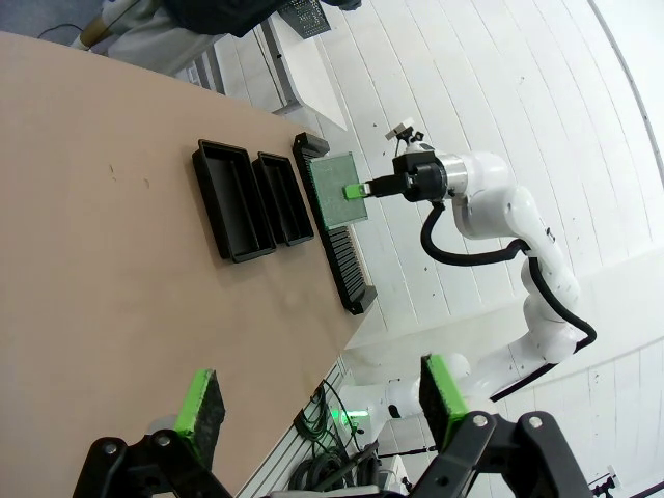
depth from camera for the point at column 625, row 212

164.4 cm

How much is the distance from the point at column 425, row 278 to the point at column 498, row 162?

142.0 cm

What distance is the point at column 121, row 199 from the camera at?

38.0 cm

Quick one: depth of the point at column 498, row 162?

68.4 cm

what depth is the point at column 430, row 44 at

185.5 cm

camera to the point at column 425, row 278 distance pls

205.4 cm

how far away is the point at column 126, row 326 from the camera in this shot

34.2 cm

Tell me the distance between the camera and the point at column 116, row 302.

33.9 cm

